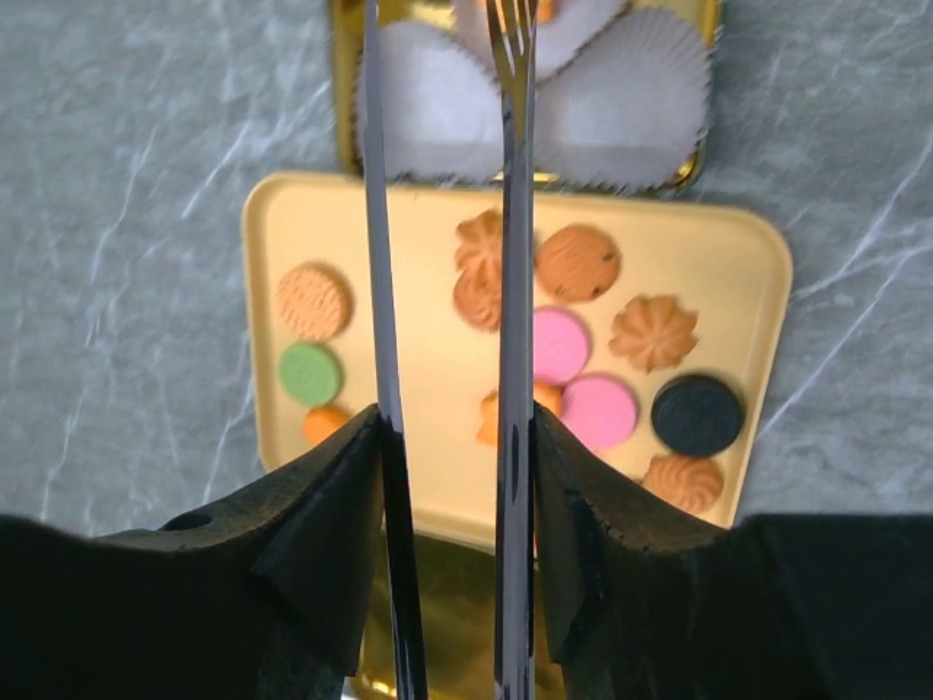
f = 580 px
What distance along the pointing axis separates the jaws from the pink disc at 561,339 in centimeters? 12.6
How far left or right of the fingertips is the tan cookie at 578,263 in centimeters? right by 5.7
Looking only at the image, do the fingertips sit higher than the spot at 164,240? no
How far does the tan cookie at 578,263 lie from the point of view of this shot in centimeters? 30.1
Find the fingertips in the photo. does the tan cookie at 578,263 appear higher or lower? higher
